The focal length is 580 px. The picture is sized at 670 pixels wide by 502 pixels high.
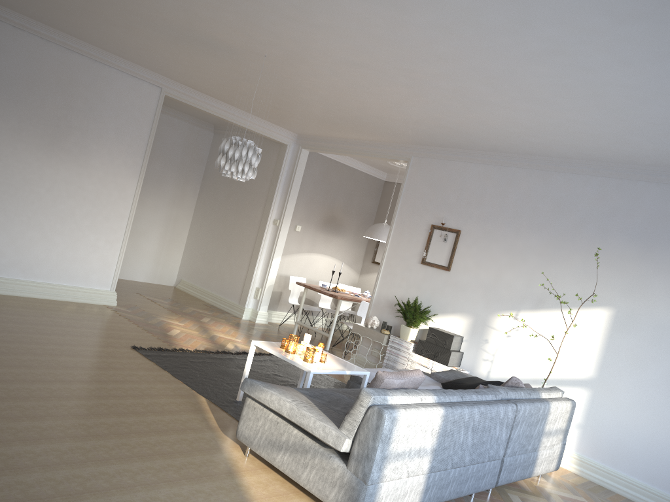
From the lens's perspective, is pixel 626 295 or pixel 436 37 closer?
pixel 436 37

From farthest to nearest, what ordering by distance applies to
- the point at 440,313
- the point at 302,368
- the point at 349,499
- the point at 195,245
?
the point at 195,245 → the point at 440,313 → the point at 302,368 → the point at 349,499

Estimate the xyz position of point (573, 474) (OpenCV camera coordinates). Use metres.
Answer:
(2.09, 1.89, 5.09)

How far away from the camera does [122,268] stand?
29.9 ft

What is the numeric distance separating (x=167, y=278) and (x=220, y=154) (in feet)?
17.8

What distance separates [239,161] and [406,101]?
5.09ft

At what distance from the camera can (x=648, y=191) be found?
16.8 ft

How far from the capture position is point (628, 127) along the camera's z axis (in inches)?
165

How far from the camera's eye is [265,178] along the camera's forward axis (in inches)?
339

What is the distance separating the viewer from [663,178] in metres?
5.03

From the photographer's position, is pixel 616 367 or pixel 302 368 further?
pixel 616 367

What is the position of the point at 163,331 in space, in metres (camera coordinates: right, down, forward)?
(-1.88, 0.78, 6.38)

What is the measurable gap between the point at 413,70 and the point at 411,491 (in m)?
2.84

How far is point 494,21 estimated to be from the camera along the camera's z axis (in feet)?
10.1

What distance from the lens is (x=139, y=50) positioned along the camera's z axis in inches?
228

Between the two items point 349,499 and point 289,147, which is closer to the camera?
point 349,499

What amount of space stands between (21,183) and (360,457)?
4.94 m

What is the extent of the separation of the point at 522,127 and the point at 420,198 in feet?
6.62

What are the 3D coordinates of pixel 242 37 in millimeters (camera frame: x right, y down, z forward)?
(-719, -1731, 4509)

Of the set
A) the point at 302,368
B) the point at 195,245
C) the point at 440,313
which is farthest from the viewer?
the point at 195,245

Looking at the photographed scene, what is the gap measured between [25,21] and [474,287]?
207 inches

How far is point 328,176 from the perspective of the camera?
29.7ft

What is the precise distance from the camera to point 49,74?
6.01 metres
